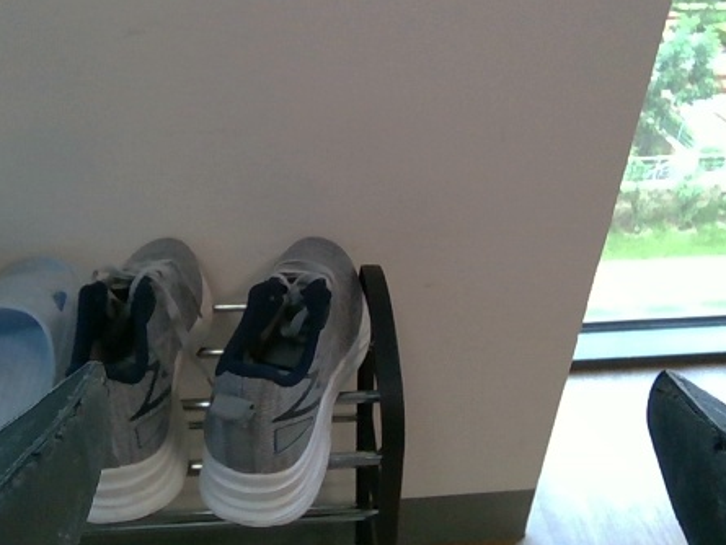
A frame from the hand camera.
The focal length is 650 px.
(1) How far into the scene is point (606,67), counting from the camera?
Solution: 0.554 m
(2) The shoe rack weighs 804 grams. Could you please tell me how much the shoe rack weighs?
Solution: The shoe rack weighs 804 grams.
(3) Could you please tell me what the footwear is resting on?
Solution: A rack with metal bars
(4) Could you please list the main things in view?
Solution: A pair of grey sneakers, a light blue shoe, a shoe rack, a plain wall, a window with greenery outside, and the dark gripper fingers are in view.
(5) depth from camera for the sneakers located at (221,389)
Solution: 0.440 m
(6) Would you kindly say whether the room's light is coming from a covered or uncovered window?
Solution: Uncovered
